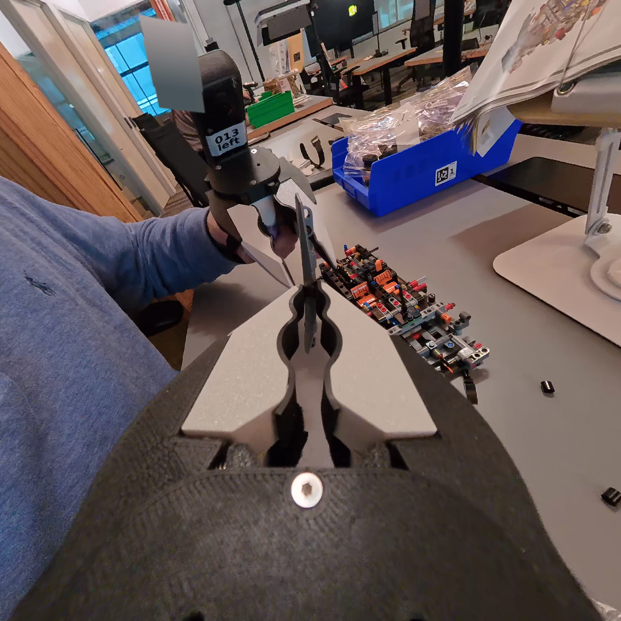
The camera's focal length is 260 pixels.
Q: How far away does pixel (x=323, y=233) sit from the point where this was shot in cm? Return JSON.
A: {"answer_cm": 23.5}
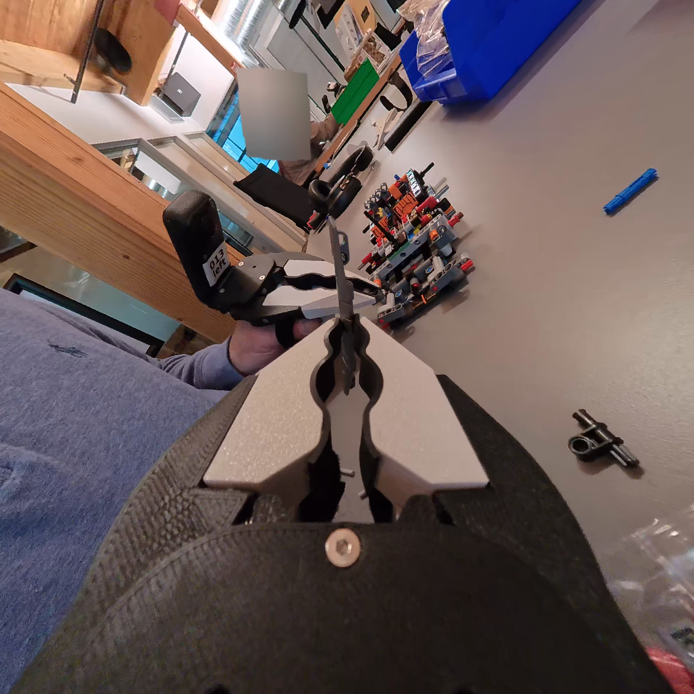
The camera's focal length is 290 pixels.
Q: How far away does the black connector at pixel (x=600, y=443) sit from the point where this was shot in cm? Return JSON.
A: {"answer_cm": 10.6}
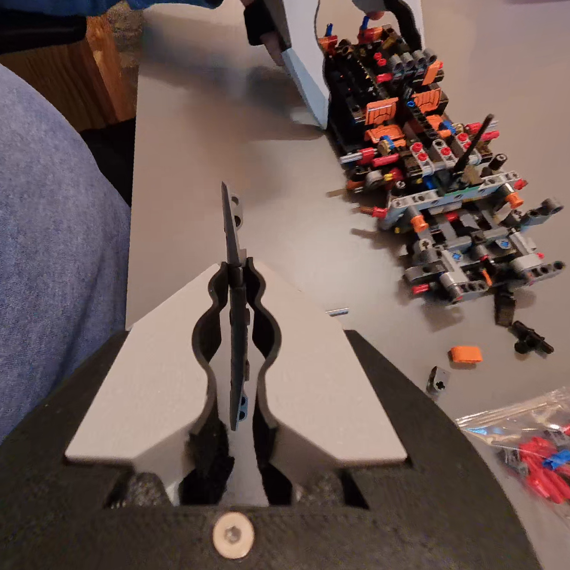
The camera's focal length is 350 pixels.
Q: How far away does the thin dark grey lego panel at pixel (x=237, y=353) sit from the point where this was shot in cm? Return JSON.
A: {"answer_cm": 14.8}
